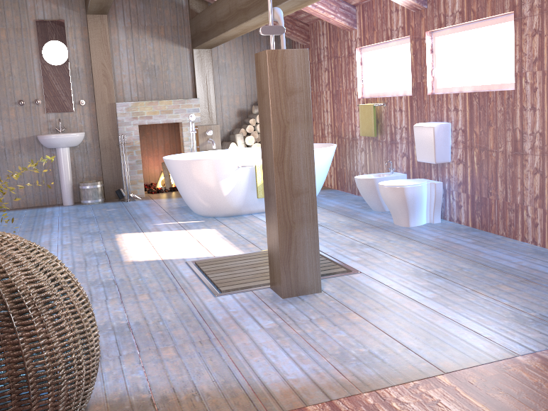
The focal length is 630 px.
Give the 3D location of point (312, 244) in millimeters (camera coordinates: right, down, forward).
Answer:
(233, 234, 3822)

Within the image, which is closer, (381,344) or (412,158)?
(381,344)

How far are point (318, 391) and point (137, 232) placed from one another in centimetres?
398

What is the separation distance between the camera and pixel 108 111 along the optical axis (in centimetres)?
851

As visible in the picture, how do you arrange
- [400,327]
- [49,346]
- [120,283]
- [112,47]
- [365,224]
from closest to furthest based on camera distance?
[49,346] < [400,327] < [120,283] < [365,224] < [112,47]

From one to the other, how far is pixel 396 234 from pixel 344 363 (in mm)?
2645

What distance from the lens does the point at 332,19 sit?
23.3 ft

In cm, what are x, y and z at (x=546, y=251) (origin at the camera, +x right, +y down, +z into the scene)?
(197, 33, 447)

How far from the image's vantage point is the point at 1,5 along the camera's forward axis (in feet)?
26.3

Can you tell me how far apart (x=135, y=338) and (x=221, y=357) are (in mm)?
582

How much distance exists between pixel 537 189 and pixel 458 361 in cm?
227

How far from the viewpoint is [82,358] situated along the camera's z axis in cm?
232

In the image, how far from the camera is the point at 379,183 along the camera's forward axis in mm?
5643

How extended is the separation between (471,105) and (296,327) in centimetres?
286

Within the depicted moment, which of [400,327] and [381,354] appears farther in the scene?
[400,327]

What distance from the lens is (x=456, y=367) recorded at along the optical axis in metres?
2.70

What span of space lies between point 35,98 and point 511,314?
22.7ft

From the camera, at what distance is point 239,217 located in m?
6.67

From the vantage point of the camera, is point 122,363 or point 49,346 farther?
point 122,363

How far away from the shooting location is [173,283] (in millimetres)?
4329

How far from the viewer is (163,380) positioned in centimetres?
280

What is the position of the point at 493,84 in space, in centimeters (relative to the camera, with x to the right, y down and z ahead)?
(178, -98, 499)

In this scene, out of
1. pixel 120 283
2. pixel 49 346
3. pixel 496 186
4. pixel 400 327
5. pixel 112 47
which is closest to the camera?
pixel 49 346
